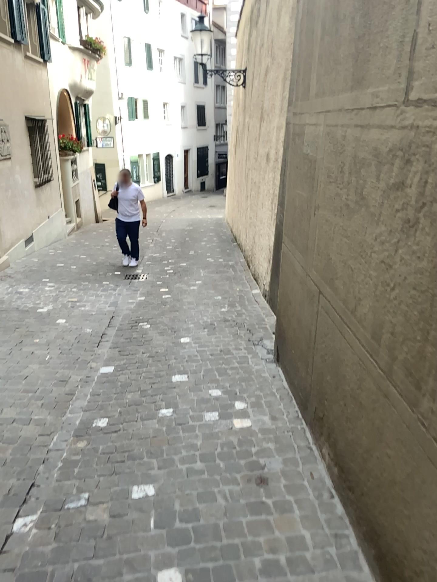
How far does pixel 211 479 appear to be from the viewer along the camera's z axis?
2.36 m

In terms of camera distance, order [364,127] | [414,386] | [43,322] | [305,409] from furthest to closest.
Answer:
[43,322] > [305,409] > [364,127] > [414,386]

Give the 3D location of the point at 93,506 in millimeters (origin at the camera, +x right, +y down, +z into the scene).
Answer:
(-566, 1013, 2199)

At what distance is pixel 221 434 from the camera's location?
9.09 feet

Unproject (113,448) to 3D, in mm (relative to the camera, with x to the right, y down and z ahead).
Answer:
(-573, 903, 2670)

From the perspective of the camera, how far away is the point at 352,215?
2.05 meters

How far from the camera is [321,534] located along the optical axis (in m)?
1.99

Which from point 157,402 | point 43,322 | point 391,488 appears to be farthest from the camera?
point 43,322

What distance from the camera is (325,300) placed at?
8.21ft

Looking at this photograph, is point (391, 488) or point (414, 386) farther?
point (391, 488)

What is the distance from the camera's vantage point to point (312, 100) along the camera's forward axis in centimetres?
280

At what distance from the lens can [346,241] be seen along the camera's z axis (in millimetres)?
2150

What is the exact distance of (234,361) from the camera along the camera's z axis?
3.80m

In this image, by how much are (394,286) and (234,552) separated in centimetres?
121

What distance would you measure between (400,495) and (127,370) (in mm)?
2501

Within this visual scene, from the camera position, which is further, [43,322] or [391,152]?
[43,322]

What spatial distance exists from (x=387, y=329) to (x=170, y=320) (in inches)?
132

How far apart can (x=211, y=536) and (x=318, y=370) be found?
1.04 m

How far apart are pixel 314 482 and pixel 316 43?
2351 millimetres

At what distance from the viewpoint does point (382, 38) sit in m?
1.73

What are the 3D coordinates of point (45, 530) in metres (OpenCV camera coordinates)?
(-0.74, 1.05, 2.07)

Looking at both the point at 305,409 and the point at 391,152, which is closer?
the point at 391,152

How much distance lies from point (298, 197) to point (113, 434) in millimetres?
1851
